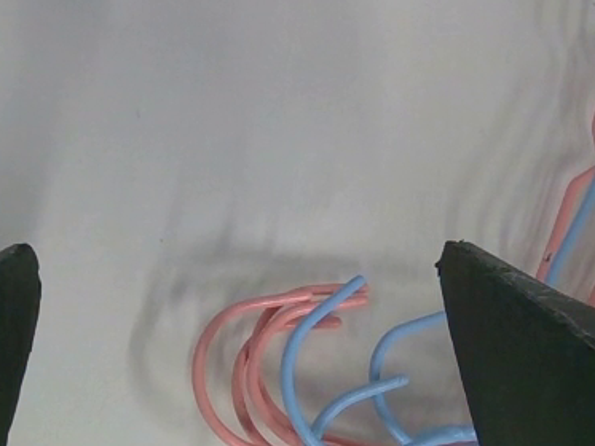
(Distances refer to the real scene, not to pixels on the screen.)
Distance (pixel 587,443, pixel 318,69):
235mm
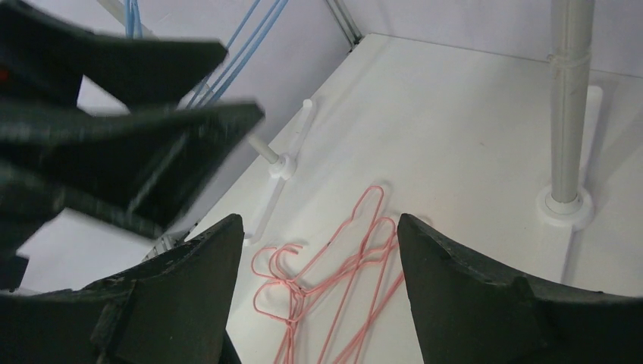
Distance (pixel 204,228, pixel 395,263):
493mm
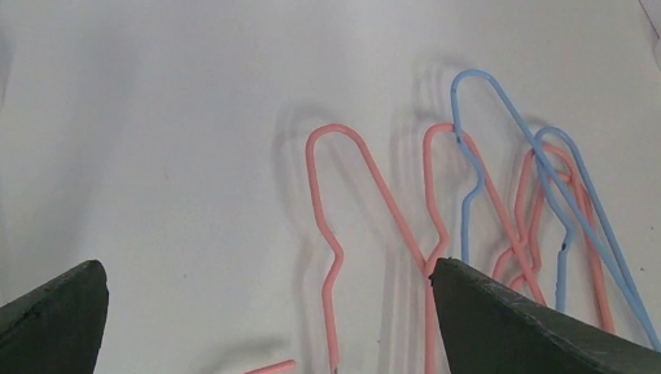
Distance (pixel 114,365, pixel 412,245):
162mm
